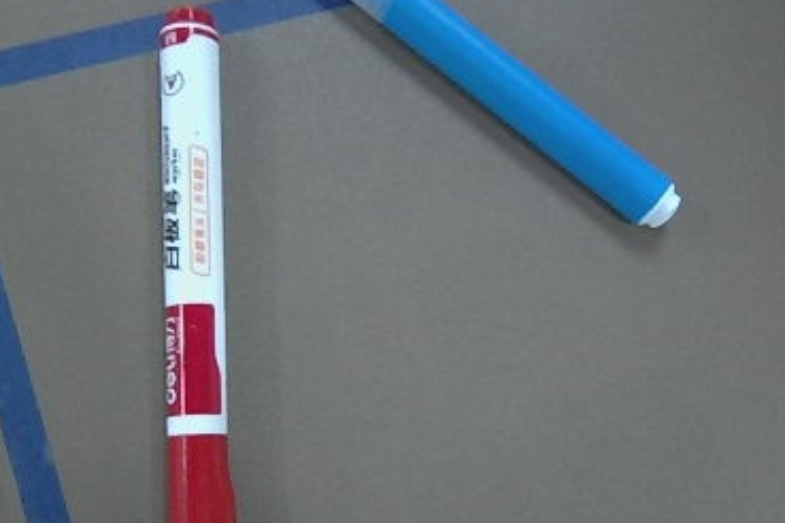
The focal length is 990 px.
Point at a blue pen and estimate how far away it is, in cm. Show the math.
Pixel: (628, 183)
Opposite edges: (464, 88), (498, 44)
Span in the image = sqrt((498 - 464)^2 + (88 - 44)^2) = 56 px
Physical span: about 1.5 cm
Distance from the camera = focal length * physical span / span in the image = 990 * 1.5 / 56 = 26.5 cm
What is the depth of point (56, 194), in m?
0.261
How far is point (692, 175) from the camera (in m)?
0.293
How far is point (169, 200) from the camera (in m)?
0.254
